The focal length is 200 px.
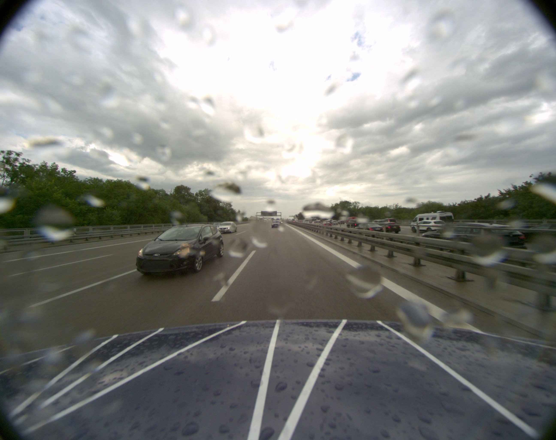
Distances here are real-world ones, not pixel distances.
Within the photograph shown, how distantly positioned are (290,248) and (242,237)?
8.68 m

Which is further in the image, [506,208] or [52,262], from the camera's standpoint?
[506,208]

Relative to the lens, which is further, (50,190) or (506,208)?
(506,208)

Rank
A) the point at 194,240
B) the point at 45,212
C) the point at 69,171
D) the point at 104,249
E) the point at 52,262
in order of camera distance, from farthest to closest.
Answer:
the point at 69,171 → the point at 45,212 → the point at 104,249 → the point at 52,262 → the point at 194,240

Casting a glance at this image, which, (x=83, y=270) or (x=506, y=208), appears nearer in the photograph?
(x=83, y=270)

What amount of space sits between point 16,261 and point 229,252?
404 inches

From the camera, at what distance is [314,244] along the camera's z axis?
11.7 m

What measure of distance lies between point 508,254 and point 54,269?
18.7 metres

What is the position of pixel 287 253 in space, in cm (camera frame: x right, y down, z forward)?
(40, 150, 952)

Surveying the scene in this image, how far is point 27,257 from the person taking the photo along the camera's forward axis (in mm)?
10652

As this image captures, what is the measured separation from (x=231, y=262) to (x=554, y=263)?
1372cm

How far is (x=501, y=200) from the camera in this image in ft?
137

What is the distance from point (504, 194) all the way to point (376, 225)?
53675mm

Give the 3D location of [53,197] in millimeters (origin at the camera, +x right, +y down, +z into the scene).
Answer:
(-23298, -2554, 20177)

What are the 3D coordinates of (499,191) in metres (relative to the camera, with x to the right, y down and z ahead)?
(48.21, -6.76, 42.74)

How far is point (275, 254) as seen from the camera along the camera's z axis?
369 inches

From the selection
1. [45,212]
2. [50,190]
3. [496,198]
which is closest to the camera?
[45,212]

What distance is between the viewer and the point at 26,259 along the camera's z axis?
10157mm

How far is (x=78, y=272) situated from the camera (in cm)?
696

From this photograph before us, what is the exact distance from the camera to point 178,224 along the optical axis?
3829 centimetres

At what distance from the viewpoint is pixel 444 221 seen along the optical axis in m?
22.1

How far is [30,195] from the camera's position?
19.7 metres

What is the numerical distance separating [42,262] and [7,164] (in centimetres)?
2368
